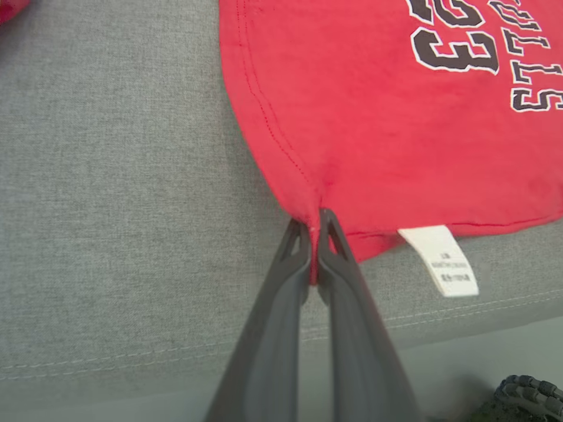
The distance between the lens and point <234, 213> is 16.5 cm.
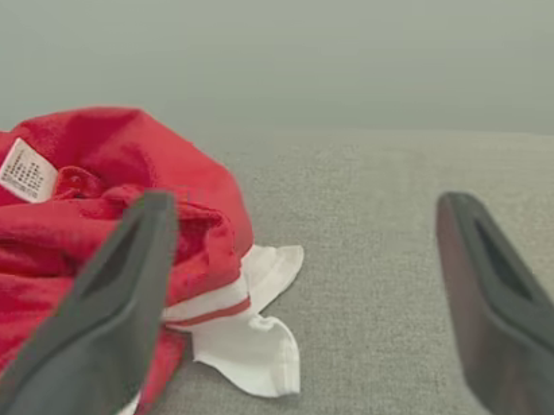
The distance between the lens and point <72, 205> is 29.6 cm.
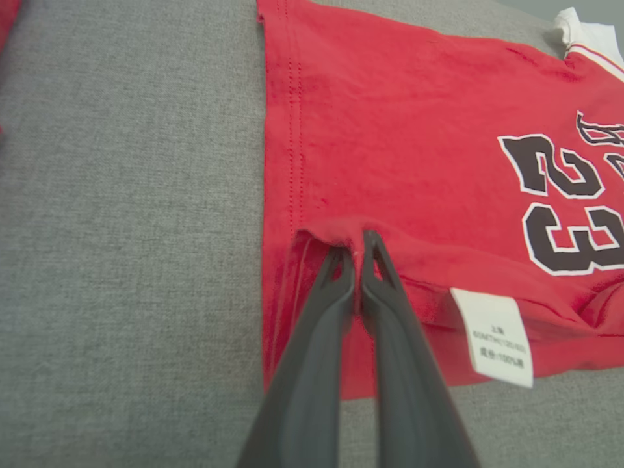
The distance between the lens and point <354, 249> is 9.2 cm.
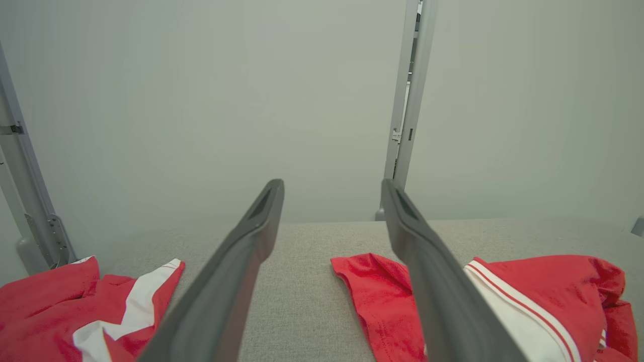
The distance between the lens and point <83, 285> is 28.5 cm.
